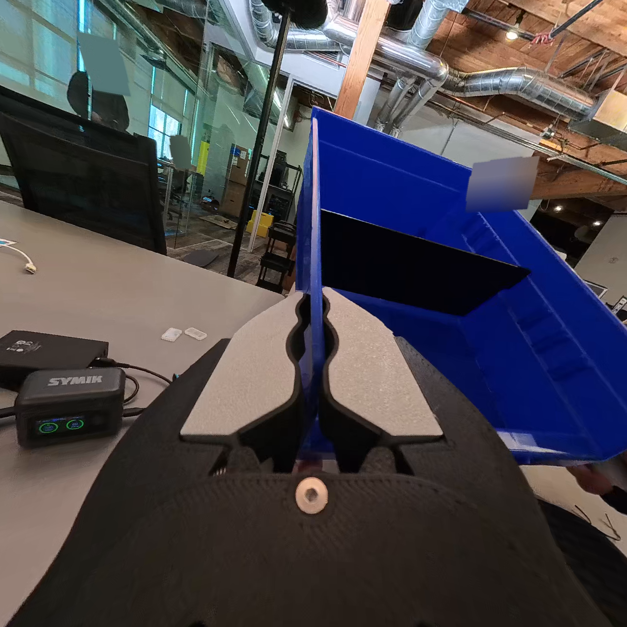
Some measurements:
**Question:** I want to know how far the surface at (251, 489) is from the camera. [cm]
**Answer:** Around 5.0 cm

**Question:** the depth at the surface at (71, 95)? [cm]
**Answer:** Around 369.1 cm

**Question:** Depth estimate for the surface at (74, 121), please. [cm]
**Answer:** Around 71.2 cm

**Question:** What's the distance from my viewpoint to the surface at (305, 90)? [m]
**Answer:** Around 4.475 m

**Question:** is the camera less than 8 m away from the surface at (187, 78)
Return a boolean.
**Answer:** True

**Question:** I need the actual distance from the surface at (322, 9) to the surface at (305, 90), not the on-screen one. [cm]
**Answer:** Around 378.5 cm

